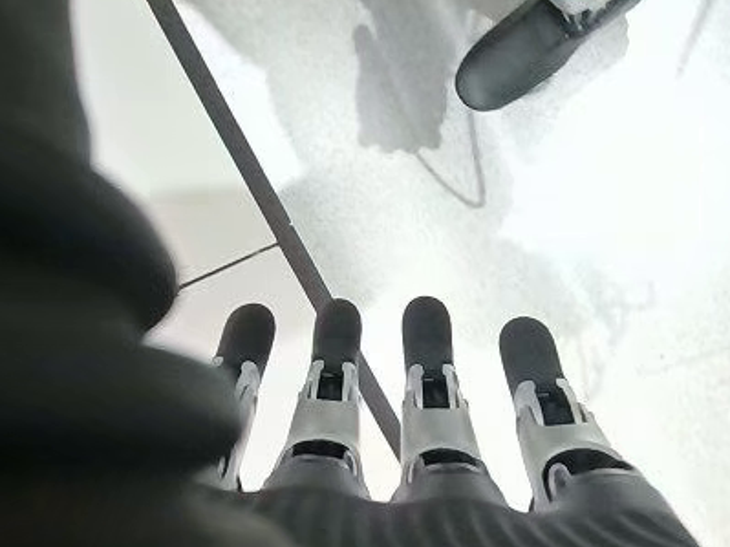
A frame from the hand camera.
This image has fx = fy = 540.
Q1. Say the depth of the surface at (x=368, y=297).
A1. That's 0.632 m.

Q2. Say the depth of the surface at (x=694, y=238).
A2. That's 0.550 m.

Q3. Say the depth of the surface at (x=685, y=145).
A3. That's 0.537 m.

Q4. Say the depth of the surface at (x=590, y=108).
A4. That's 0.549 m.

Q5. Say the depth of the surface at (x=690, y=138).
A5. That's 0.534 m.

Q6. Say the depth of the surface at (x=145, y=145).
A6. That's 0.429 m.

